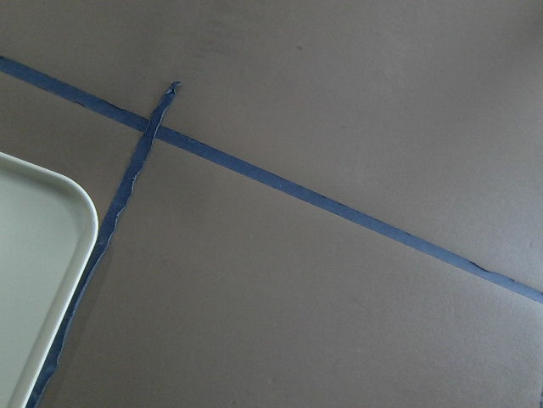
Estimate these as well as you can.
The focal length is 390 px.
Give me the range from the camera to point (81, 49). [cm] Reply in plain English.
Looks like 26.5 centimetres.
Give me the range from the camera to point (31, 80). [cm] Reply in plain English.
Looks like 25.3 centimetres.
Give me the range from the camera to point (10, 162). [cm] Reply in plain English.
Looks like 23.8 centimetres.
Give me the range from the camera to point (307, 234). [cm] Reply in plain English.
Looks like 30.1 centimetres.
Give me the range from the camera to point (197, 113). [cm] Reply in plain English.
Looks like 28.4 centimetres.
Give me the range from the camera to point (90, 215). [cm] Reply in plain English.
Looks like 24.8 centimetres.
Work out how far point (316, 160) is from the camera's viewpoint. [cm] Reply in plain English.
I'd estimate 31.0 centimetres.
